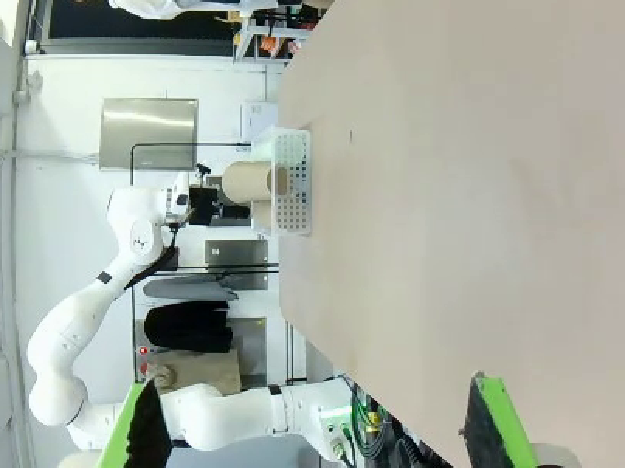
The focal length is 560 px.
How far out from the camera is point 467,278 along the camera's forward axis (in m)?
0.487

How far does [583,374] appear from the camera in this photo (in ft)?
1.093

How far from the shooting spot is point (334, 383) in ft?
4.059

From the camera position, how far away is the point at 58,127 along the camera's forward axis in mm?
3935

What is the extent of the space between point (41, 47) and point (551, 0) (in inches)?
174.96

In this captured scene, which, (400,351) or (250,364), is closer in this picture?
(400,351)

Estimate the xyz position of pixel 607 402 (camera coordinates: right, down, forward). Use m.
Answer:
(0.186, 0.107, 0.311)

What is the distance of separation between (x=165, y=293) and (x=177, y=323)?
0.266 meters

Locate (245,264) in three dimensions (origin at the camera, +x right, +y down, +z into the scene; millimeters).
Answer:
(-529, 241, 4445)

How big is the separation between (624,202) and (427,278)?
28.3 centimetres

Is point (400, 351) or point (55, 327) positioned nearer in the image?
point (400, 351)

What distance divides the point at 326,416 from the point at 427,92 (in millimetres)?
810

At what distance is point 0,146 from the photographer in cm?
345.6

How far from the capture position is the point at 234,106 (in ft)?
14.255

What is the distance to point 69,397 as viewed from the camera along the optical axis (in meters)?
1.043

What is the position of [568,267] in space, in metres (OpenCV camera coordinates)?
(0.173, 0.023, 0.353)

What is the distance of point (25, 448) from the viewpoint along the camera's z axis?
3.736 meters

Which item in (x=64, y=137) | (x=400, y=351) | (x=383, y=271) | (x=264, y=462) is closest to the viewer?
(x=400, y=351)

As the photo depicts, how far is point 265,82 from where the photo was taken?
441.9 cm

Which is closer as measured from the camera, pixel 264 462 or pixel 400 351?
pixel 400 351

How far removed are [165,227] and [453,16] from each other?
87.9 centimetres

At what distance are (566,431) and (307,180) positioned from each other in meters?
0.757

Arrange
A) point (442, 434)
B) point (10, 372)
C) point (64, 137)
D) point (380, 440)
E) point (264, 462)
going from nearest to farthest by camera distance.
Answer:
point (442, 434) → point (380, 440) → point (10, 372) → point (64, 137) → point (264, 462)
